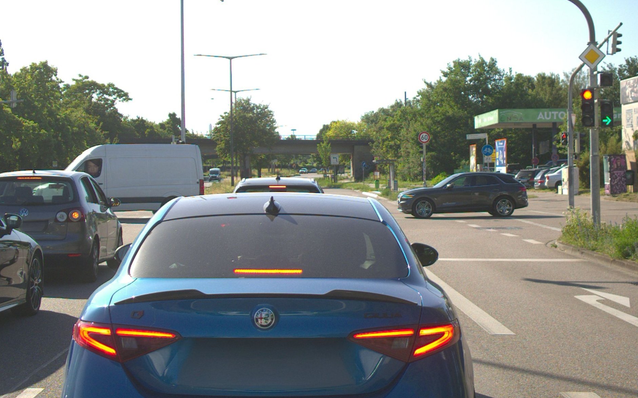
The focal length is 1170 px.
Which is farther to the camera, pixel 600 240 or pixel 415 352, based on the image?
pixel 600 240

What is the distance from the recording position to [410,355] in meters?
4.64

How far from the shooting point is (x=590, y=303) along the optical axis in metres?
14.4

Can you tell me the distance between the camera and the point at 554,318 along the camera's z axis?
12821mm

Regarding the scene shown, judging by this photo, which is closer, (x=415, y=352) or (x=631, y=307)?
(x=415, y=352)

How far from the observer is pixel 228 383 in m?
4.67

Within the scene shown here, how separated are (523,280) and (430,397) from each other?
1304cm

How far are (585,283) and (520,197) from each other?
2497 centimetres

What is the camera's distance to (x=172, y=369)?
4617mm

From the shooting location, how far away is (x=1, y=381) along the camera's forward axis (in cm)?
857

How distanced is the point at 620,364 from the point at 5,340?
5498 millimetres

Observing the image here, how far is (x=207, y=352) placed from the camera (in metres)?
4.61

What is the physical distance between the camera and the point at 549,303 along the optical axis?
566 inches

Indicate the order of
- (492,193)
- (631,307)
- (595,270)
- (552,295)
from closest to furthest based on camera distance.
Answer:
(631,307), (552,295), (595,270), (492,193)

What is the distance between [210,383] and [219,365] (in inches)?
3.1

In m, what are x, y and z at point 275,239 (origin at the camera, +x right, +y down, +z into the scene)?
(-0.19, 0.17, 4.98)

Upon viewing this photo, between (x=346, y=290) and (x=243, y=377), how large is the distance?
60 cm

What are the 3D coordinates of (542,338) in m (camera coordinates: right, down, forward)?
(2.14, 1.33, 11.19)

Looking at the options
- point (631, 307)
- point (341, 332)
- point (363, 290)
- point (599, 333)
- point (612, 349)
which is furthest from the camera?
point (631, 307)

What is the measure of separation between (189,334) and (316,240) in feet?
2.96

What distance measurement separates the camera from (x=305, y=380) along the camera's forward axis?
4621mm

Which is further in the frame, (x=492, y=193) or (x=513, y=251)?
(x=492, y=193)

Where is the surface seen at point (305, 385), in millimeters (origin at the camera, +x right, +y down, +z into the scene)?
(-55, 731, 4593)
